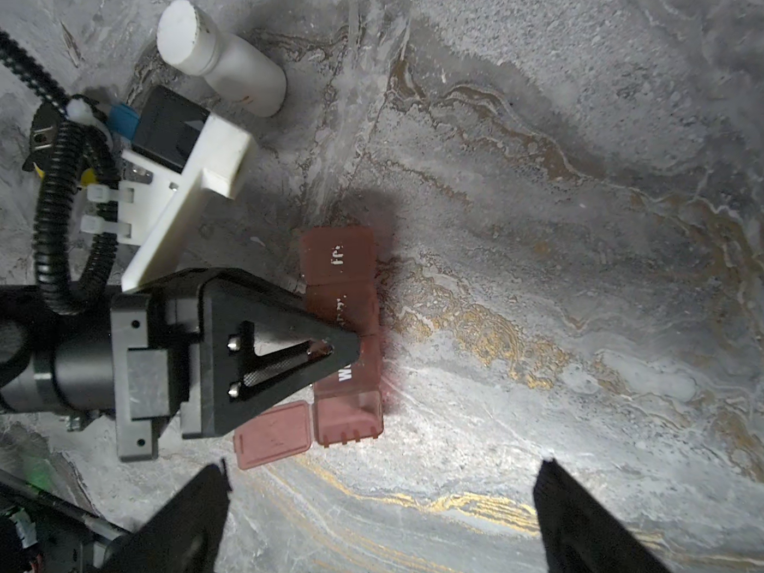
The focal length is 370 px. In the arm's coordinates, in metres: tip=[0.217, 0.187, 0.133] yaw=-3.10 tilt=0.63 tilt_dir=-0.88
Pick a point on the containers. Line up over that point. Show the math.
Containers: at (338, 258)
Spot straight below the gripper: (467, 374)
Gap right in the image ≈ -0.063 m
Gap up in the image ≈ 0.062 m
Image right, in the arm's axes = (cos(yaw), sin(yaw)) = (cos(-3.10), sin(-3.10)) = (-0.999, -0.042)
Image up, in the arm's axes = (-sin(yaw), cos(yaw)) = (0.042, -0.999)
Move = gap right * image right + gap up * image up = -0.063 * (-0.999, -0.042) + 0.062 * (0.042, -0.999) = (0.066, -0.059) m
New position = tip + move = (0.217, 0.187) + (0.066, -0.059) = (0.283, 0.128) m
Length of the move = sqrt(0.066^2 + (-0.059)^2) = 0.089 m
Lined up to begin with (within 0.02 m)? 0.089 >= 0.02, so no
